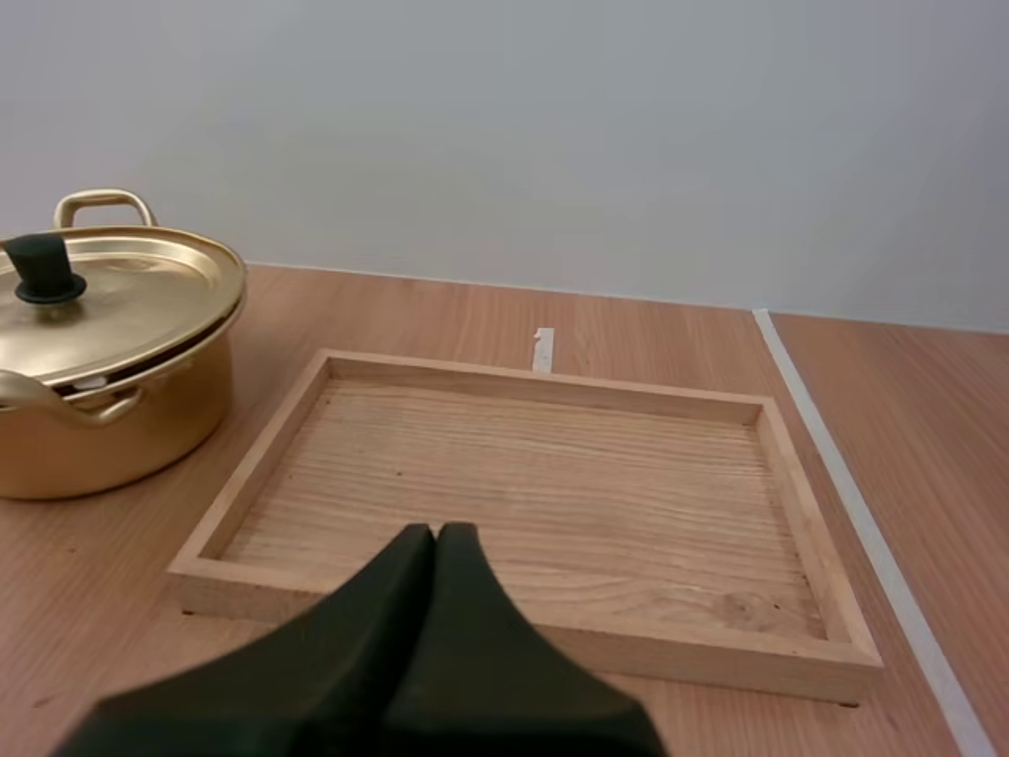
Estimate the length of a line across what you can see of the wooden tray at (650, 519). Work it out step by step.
True span ≈ 25.8 cm
Edges: (231, 478), (837, 554)
Apparent span = √((837 - 231)² + (554 - 478)²) = 611 px
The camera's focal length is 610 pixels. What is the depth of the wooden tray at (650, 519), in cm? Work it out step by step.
Distance from the camera = focal length · true span / apparent span = 610 · 25.8 / 611 = 25.8 cm
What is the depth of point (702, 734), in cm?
21.0
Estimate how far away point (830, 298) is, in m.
0.460
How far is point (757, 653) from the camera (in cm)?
21.3
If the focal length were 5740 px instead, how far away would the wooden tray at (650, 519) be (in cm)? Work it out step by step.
Distance from the camera = focal length · true span / apparent span = 5740 · 25.8 / 611 = 242.4 cm
